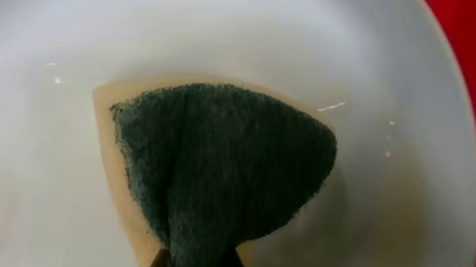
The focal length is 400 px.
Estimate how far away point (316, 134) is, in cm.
11.5
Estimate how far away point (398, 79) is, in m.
0.125
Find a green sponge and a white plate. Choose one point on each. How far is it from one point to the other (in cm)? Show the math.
Green sponge: at (230, 154), depth ≈ 10.3 cm
White plate: at (18, 5), depth ≈ 11.0 cm
Difference across the image ≈ 7.1 cm
Depth difference = 11.0 - 10.3 = 0.7 cm
Straight-line distance = √(difference across the image² + depth difference²) = √(7.1² + 0.7²) = 7.1 cm
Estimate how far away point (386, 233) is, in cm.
12.9
